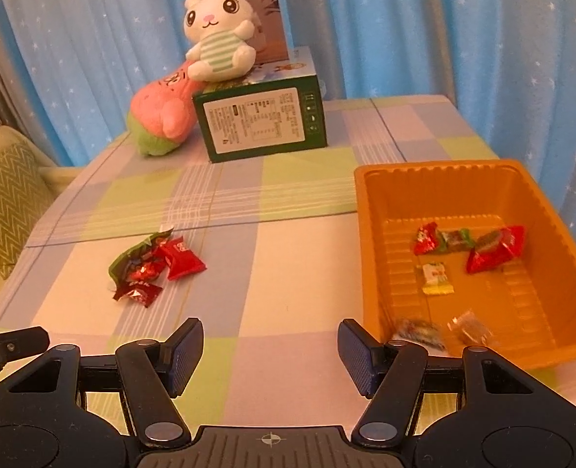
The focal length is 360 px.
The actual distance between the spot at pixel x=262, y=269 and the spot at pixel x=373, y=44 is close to 67 cm.
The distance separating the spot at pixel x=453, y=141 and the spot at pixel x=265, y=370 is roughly 49 cm.
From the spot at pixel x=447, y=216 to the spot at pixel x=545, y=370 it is 23 cm.
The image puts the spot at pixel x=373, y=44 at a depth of 80 cm.
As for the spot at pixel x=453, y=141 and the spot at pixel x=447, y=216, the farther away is the spot at pixel x=453, y=141.
